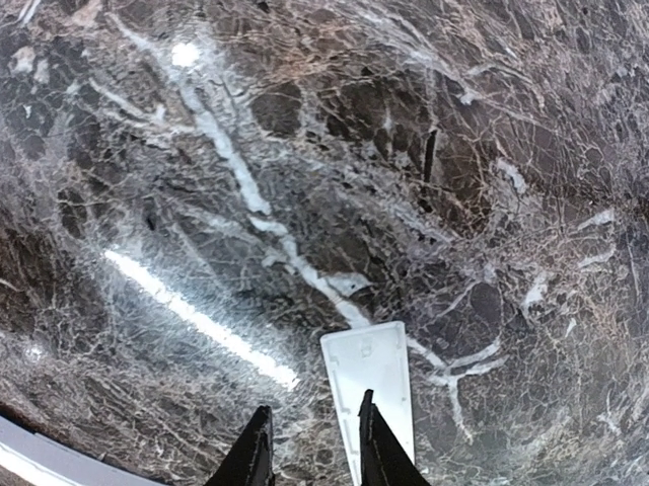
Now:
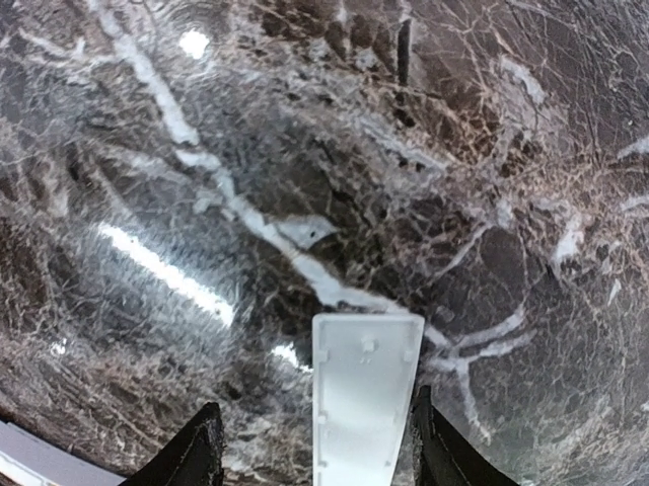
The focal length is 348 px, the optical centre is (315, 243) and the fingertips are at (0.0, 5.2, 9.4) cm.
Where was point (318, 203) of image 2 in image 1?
[359, 264]
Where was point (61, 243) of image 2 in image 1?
[130, 280]
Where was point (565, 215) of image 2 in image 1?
[533, 273]
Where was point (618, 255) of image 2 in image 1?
[574, 300]
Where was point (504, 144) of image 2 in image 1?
[493, 224]
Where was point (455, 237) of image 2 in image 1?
[453, 289]
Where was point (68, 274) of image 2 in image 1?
[134, 306]
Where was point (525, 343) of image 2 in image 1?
[500, 365]
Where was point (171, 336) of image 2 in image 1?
[229, 360]
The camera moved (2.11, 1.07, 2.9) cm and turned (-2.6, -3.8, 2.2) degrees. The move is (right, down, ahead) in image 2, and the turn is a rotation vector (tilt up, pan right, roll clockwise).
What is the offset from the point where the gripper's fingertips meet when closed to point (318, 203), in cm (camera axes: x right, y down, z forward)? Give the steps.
In image 1: (359, 264)
Lens distortion: small
With the camera's turn undone = (359, 264) rotated by (2.6, 3.8, -2.2) degrees = (383, 246)
Shift in x = 383 - 318 = 65 px
Pixels from centre = 383 - 315 = 68 px
Depth = (focal length * move right - pixels from centre * move ahead) / shift = (348 * 2.11 - 68 * 2.9) / 65 = (734.28 - 197.2) / 65 = 537.08 / 65 = 8.3 cm
Right of the camera = (x - centre x) * depth / focal length = (318 - 315) * 8.3 / 348 = 0.1 cm
Down from the camera = (y - centre y) * depth / focal length = (203 - 243) * 8.3 / 348 = -1.0 cm
Offset = (right, down, depth) - fingertips = (0.1, -1.0, 8.3) - (0.0, 5.2, 9.4) = (0.1, -6.2, -1.1) cm
Between the fingers? no
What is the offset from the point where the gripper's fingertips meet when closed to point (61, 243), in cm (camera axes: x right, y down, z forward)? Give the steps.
In image 1: (130, 280)
Lens distortion: too large to triangulate
Estimated depth: about 8.9 cm
Right of the camera: about -8.0 cm
Down from the camera: about 0.0 cm
Offset = (right, down, depth) - fingertips = (-8.0, 0.0, 8.9) - (0.0, 5.2, 9.4) = (-8.0, -5.2, -0.5) cm
Between the fingers? no
